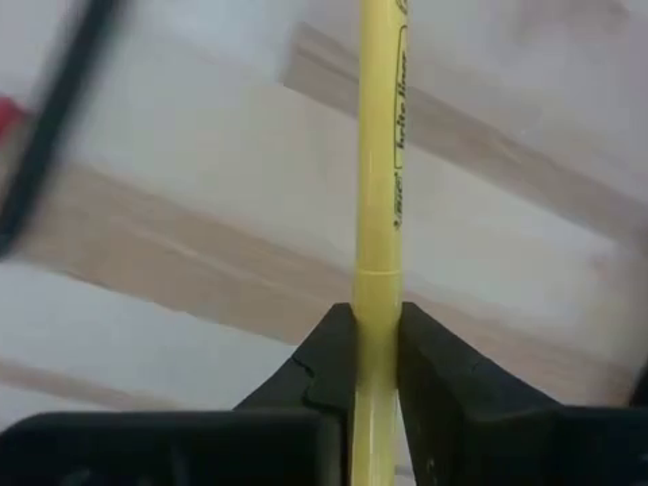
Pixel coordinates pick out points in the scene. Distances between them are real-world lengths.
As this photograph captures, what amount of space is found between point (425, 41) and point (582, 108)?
0.075 meters

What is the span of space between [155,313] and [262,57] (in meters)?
0.100

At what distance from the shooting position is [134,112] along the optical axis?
0.147 m

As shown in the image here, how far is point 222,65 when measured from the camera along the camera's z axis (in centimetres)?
15.0

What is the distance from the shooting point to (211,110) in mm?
152

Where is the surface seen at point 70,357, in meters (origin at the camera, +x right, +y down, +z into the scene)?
(-0.091, 0.041, 0.157)

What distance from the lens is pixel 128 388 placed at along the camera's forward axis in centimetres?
16.4

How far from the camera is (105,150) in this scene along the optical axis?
0.147 meters

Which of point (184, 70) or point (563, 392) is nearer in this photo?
point (184, 70)

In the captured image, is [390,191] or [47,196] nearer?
[390,191]

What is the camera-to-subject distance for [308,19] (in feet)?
0.501

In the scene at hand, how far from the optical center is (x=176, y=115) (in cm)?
15.0

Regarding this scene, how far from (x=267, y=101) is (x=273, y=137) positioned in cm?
1.2

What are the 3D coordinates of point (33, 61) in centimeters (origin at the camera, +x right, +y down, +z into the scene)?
(-9.2, -5.8, 13.8)

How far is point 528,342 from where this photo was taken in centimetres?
19.8

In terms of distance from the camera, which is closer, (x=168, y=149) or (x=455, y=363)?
(x=455, y=363)

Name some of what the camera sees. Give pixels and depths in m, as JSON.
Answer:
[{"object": "yellow pen", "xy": [380, 177], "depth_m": 0.089}, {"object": "black pen", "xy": [50, 128], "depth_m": 0.140}]

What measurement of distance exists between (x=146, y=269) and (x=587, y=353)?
20.1cm
